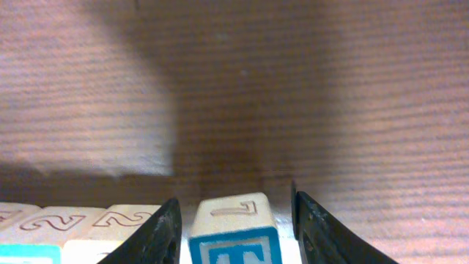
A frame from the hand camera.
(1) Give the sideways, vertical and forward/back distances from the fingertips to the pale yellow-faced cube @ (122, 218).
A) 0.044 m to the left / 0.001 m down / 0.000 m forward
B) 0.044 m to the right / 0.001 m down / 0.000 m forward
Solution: A
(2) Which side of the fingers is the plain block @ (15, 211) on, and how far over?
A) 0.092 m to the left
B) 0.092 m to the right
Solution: A
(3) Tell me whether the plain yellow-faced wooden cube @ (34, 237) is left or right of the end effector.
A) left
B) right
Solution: A
